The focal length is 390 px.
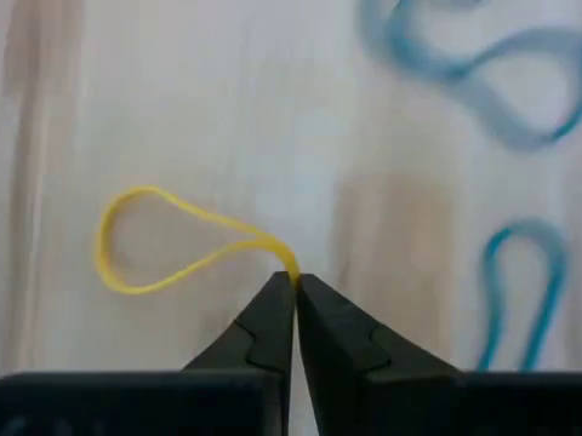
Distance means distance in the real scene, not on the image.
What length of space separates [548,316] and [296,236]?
3.71 inches

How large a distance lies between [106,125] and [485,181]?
0.13 m

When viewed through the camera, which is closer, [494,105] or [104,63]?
[104,63]

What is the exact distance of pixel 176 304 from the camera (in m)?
0.12

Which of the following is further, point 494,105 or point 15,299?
point 494,105

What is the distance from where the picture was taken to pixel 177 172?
125 millimetres

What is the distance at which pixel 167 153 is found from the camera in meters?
0.12

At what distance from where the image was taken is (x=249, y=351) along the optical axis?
63 mm

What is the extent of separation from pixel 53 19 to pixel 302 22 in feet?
0.27

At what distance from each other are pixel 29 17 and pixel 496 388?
0.15 m

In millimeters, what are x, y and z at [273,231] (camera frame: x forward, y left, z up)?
(129, 6, -5)

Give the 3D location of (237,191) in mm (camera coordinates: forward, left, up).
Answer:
(128, 18, 9)

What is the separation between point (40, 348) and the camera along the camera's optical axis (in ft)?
0.37

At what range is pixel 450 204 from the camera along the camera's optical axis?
14.1cm

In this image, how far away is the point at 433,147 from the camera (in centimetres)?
14.2

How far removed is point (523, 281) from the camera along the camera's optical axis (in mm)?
144

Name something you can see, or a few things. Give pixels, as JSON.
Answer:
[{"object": "yellow rubber band", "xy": [153, 244]}]
